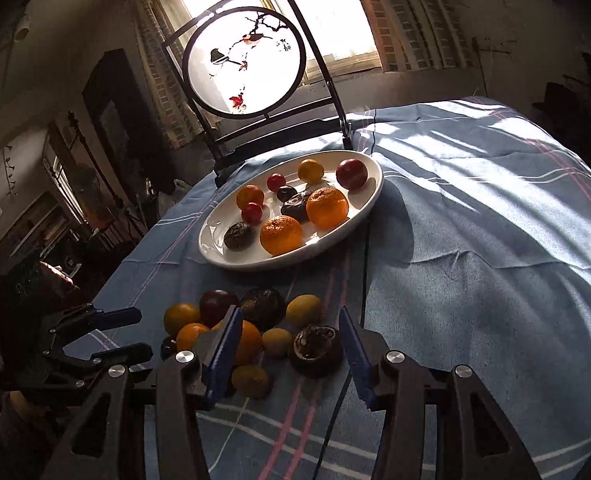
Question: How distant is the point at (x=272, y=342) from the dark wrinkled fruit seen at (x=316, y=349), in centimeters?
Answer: 3.5 cm

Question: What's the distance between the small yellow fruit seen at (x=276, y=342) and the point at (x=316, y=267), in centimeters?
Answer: 9.2 cm

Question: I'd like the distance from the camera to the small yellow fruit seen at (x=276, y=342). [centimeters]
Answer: 16.0 cm

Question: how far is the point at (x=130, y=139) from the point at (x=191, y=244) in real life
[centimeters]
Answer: 156.8 cm

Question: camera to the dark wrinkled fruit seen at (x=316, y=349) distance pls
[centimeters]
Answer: 14.1 cm

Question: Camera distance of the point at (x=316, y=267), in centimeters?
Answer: 23.2 cm

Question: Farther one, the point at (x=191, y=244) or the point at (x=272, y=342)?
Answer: The point at (x=191, y=244)

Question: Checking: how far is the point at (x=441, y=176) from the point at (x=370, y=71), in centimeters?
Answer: 97.1 cm

